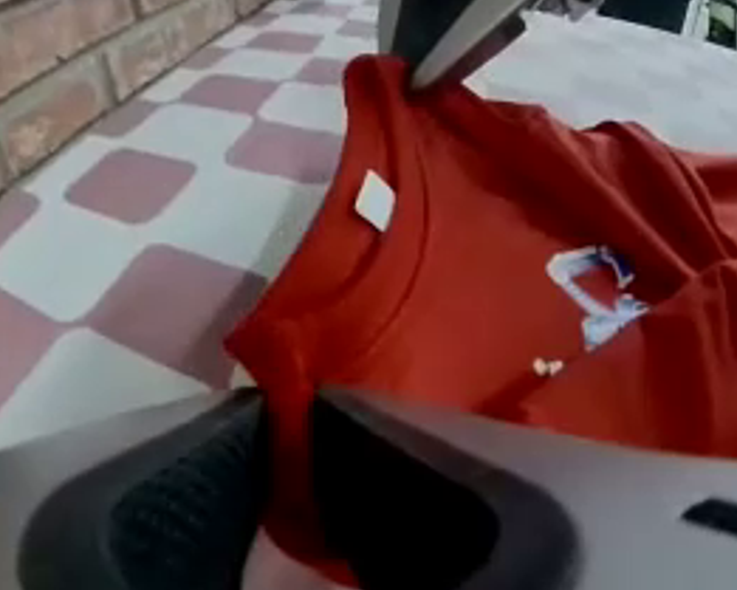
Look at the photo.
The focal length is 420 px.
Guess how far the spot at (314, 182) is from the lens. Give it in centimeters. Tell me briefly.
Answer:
Roughly 26.7 centimetres from the viewpoint.
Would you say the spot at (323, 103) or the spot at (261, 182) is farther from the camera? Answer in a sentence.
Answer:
The spot at (323, 103), it's more distant.
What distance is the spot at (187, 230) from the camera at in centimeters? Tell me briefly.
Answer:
Roughly 23.1 centimetres from the viewpoint.
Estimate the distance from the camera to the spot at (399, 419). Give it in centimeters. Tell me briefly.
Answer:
Roughly 9.4 centimetres from the viewpoint.
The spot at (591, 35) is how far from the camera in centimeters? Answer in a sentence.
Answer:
It's about 49.7 centimetres away.
